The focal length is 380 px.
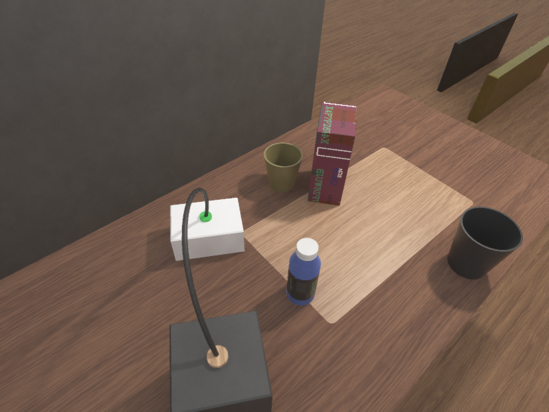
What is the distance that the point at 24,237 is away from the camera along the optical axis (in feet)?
2.88

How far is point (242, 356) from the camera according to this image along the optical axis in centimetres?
42.1

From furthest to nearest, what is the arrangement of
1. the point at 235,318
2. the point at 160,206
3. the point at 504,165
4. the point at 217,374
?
1. the point at 504,165
2. the point at 160,206
3. the point at 235,318
4. the point at 217,374

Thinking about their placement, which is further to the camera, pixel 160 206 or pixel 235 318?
pixel 160 206

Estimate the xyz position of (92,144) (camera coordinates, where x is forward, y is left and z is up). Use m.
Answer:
(0.863, 0.414, 0.140)

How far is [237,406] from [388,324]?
0.28 metres

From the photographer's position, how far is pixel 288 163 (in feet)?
2.53

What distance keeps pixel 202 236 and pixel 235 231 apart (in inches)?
2.09

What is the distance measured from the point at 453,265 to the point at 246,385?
41.6cm

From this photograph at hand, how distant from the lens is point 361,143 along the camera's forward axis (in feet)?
2.89

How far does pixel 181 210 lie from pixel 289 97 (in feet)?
2.39

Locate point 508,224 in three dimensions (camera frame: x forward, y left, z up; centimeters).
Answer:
(60.3, -37.1, -2.9)

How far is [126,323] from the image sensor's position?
0.56 metres

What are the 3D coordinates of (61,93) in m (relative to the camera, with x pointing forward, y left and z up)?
(0.756, 0.424, 0.223)

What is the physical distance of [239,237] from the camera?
2.049ft

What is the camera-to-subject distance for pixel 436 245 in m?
0.68

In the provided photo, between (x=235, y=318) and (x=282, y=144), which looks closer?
(x=235, y=318)

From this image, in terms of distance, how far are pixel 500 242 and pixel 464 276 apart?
79 millimetres

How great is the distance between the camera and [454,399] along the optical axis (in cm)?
107.8

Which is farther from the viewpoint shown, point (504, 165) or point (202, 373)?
point (504, 165)

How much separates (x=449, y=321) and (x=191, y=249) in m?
0.42

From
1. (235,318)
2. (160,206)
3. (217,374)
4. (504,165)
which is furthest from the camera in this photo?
(504,165)

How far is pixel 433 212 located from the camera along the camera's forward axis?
735mm
